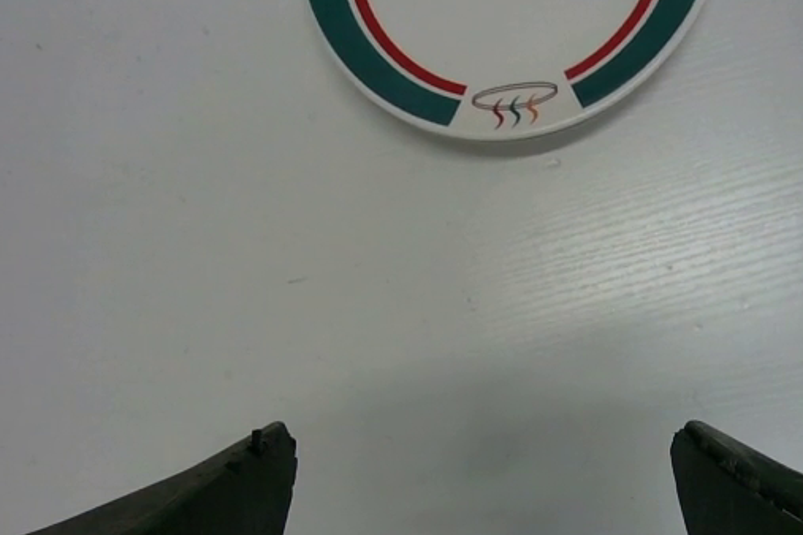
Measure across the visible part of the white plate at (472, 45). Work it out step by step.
Actual size ≈ 16.3 cm
Opposite edges: (331, 46), (673, 46)
Size in the image = 673 - 331 = 342 px
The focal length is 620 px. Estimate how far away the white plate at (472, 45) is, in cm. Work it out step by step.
Distance = focal length * actual size / size in the image = 620 * 16.3 / 342 = 29.5 cm
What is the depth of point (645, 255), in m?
0.31
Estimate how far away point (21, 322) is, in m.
0.37
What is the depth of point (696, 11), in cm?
27.8
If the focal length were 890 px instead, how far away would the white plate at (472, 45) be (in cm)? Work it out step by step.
Distance = focal length * actual size / size in the image = 890 * 16.3 / 342 = 42.4 cm
